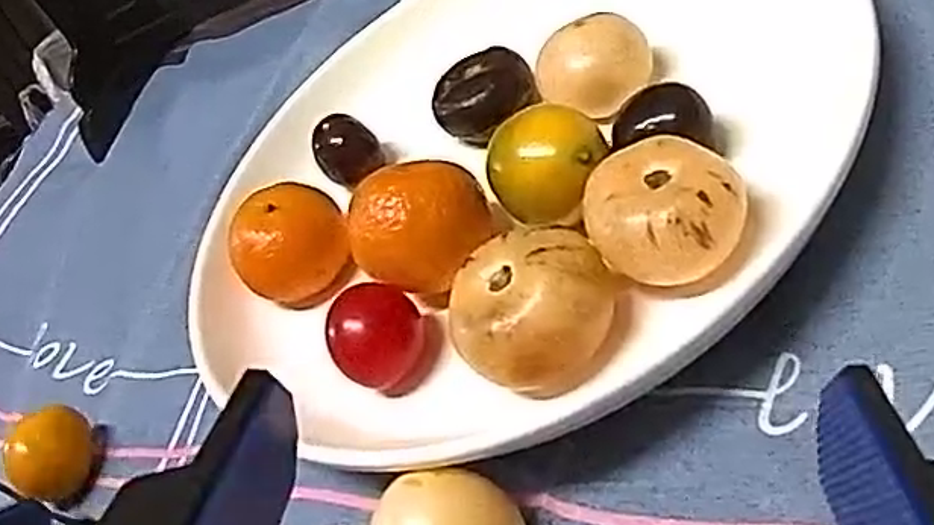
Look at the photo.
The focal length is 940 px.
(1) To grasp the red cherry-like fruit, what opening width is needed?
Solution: 30 millimeters or so.
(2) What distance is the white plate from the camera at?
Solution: Approximately 322 millimeters.
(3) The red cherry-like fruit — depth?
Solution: Close to 267 millimeters.
